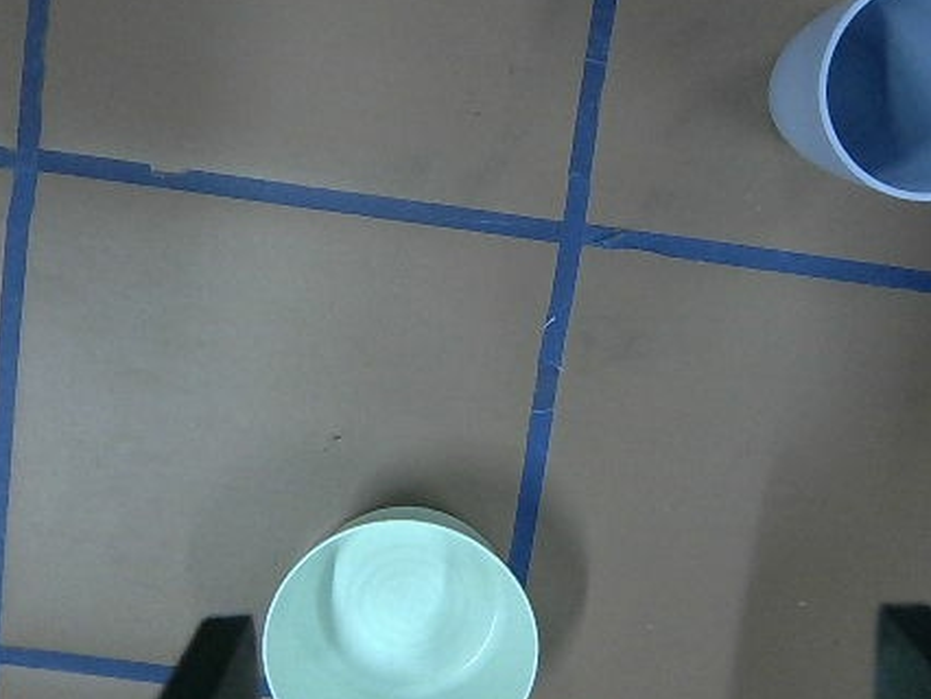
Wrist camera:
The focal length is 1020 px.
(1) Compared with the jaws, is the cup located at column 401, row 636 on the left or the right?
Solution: Left.
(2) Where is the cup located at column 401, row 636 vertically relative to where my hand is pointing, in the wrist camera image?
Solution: Down: 0.145 m.
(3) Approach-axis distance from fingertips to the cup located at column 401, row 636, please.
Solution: 0.298 m.
